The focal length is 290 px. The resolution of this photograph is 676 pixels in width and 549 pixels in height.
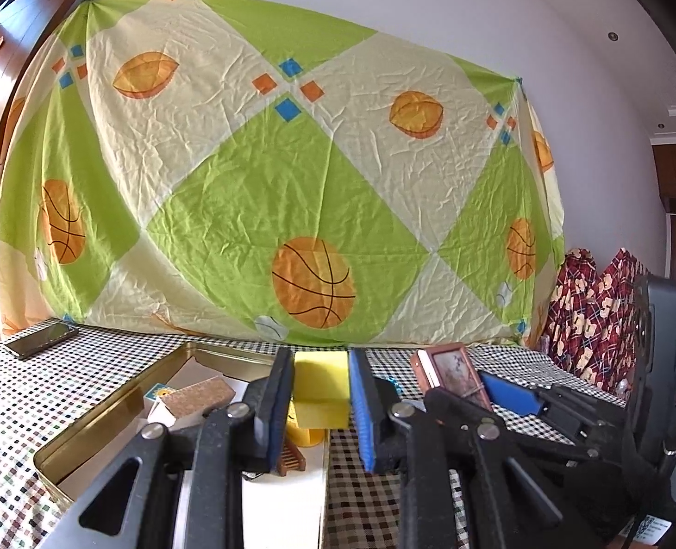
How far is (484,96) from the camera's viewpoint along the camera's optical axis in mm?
567

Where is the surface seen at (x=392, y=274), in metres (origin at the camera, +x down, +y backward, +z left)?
(0.000, -0.529, -0.104)

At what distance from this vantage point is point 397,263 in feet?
1.74

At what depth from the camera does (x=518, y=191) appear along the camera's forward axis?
614mm

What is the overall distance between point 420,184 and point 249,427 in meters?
0.54

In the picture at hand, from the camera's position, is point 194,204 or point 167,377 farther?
point 194,204

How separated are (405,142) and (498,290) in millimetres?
410

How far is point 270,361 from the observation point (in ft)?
1.12

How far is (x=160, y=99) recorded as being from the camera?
36.2 cm

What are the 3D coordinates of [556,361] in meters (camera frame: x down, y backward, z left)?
(0.249, -0.632, -0.663)

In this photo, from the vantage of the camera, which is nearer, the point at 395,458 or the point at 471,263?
the point at 395,458

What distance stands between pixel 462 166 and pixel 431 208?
14.1cm

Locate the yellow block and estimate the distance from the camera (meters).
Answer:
[322,388], 0.118 meters

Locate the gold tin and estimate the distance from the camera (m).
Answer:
[97, 425], 0.143 m

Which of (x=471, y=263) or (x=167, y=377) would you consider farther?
(x=471, y=263)

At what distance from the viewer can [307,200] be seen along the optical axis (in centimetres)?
46.6

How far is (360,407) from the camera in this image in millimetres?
84

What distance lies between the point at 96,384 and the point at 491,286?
773 mm

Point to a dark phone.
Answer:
[41,339]

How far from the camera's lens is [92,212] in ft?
1.17
